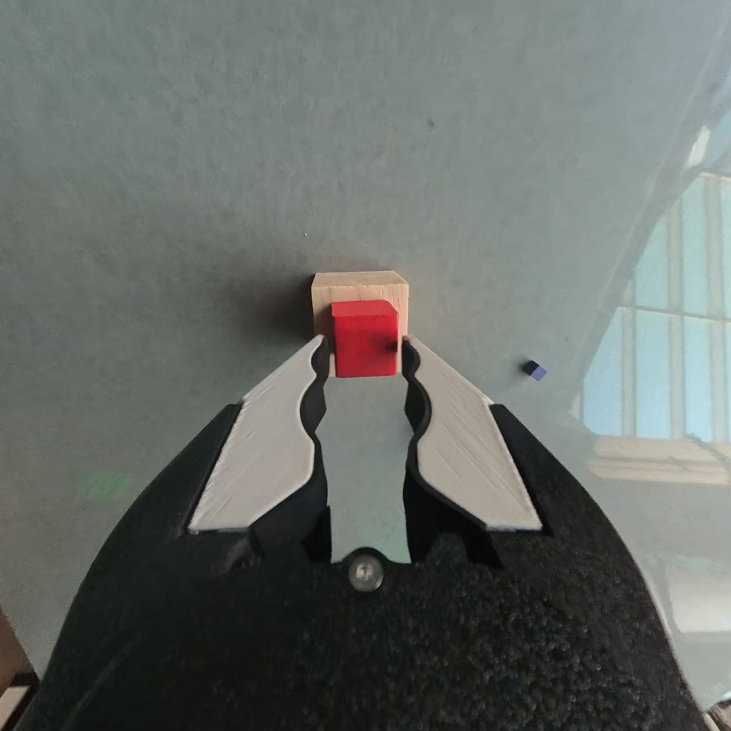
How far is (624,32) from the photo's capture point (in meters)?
0.17

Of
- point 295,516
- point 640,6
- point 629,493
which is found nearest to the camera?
point 295,516

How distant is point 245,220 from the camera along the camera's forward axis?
18.9 cm

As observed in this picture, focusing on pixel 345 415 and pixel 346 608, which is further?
pixel 345 415

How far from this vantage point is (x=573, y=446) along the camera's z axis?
0.29 meters

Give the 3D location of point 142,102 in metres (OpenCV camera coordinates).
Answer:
(-0.114, -0.134, 0.163)

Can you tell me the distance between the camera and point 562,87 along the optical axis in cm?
17.6

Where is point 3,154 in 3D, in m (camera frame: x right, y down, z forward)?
(-0.187, -0.109, 0.166)

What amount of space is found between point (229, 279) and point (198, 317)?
34mm

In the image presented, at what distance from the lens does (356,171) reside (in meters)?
0.18

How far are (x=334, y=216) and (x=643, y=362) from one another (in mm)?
268

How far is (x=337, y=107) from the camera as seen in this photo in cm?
17.1

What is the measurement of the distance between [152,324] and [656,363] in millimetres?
384

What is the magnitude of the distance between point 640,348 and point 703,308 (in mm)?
51

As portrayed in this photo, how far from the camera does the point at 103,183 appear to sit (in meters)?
0.18

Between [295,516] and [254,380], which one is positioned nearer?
[295,516]

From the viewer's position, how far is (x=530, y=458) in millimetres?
76
